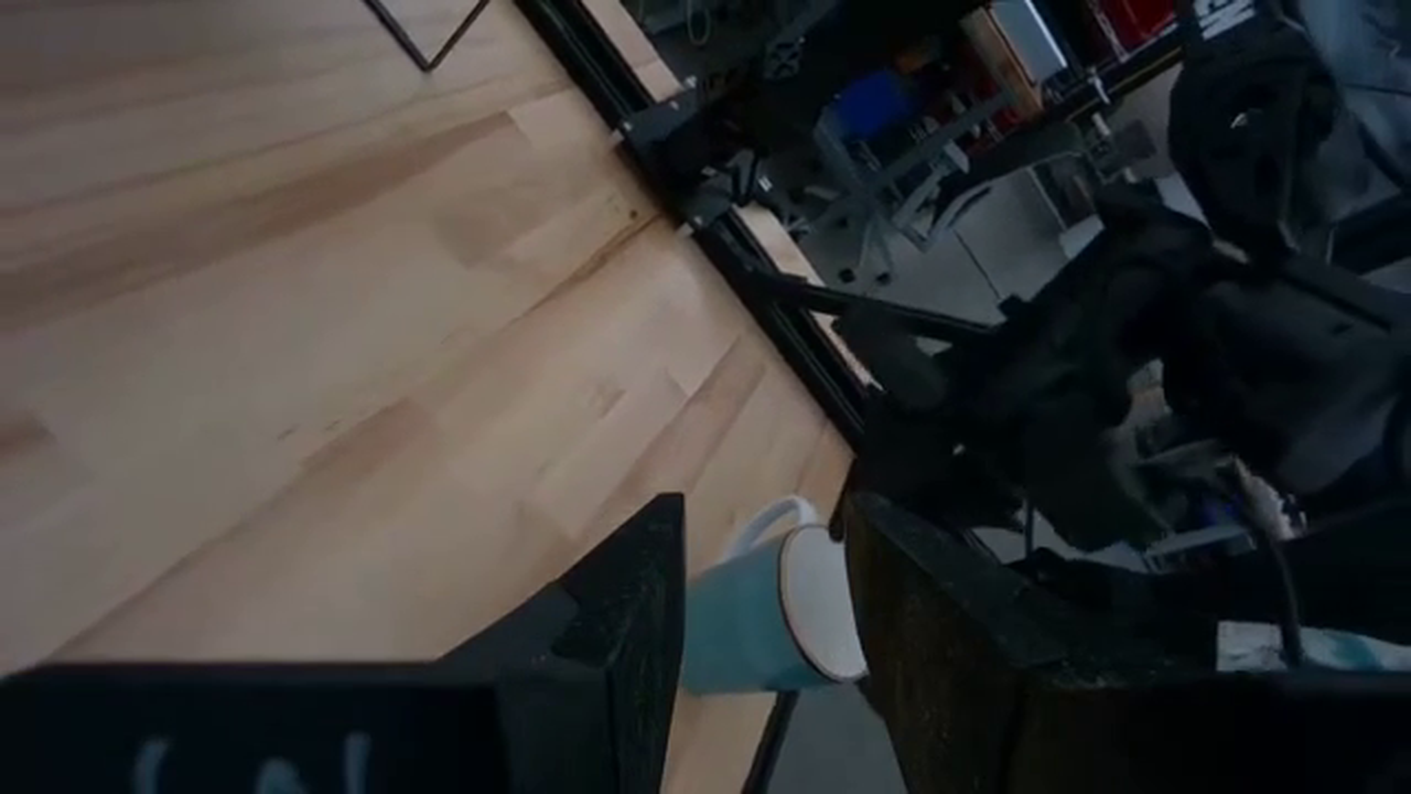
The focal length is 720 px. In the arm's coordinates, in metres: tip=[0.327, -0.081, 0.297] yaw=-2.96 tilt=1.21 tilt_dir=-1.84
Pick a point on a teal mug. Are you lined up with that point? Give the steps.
Teal mug: pixel (759, 612)
Where the gripper would land if lowered straight down: (145, 777)
Gap right in the image: about 0.235 m
Gap up in the image: about 0.102 m
Image right, in the arm's axes = (cos(yaw), sin(yaw)) = (cos(-2.96), sin(-2.96)) = (-0.984, -0.181)
Image up, in the arm's axes = (-sin(yaw), cos(yaw)) = (0.181, -0.984)
Move = gap right * image right + gap up * image up = 0.235 * (-0.984, -0.181) + 0.102 * (0.181, -0.984) = (-0.213, -0.143) m
Goal = tip + move = (0.327, -0.081) + (-0.213, -0.143) = (0.114, -0.224) m
Length of the move = sqrt((-0.213)^2 + (-0.143)^2) = 0.257 m
Lined up (within 0.02 m)? 0.257 >= 0.02, so no
